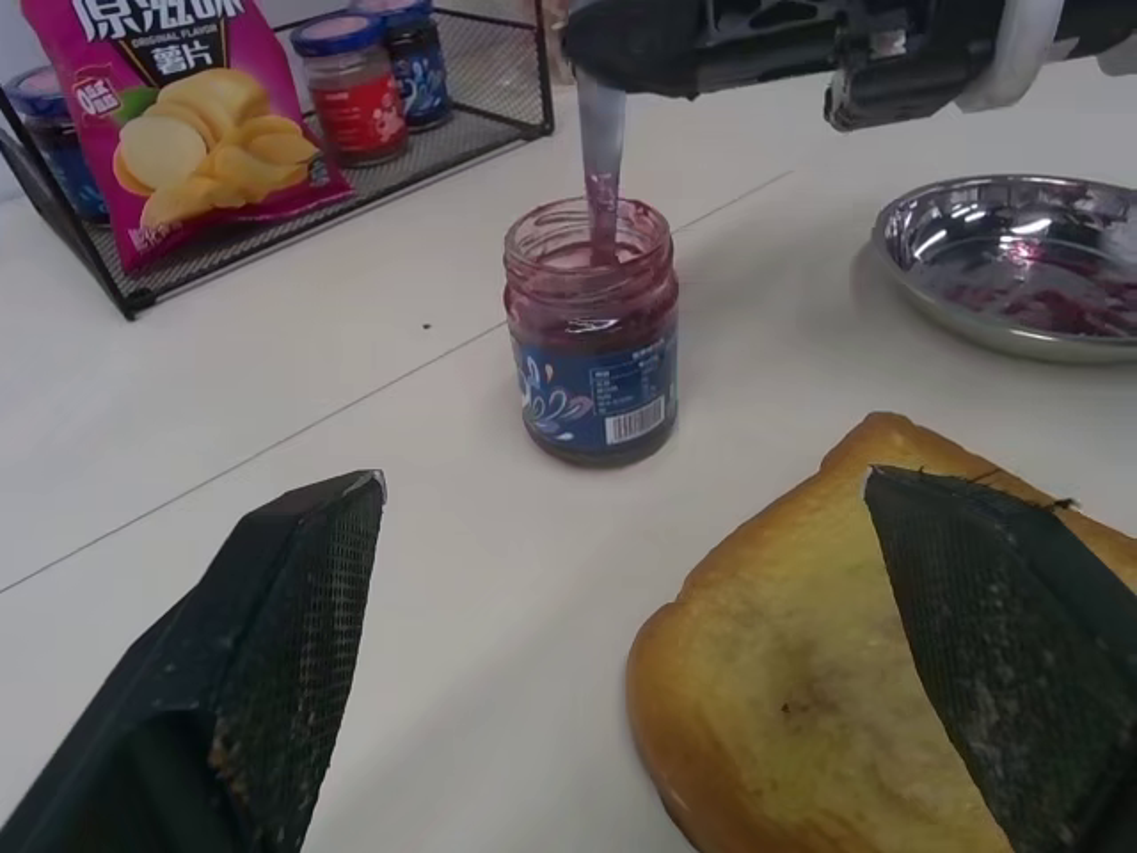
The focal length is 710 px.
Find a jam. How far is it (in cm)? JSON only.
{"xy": [590, 311], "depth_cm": 21.5}
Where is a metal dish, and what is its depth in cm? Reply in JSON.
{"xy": [1020, 262], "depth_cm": 32.1}
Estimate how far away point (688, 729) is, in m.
0.166
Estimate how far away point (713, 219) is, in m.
0.391
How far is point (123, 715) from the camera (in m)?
0.056
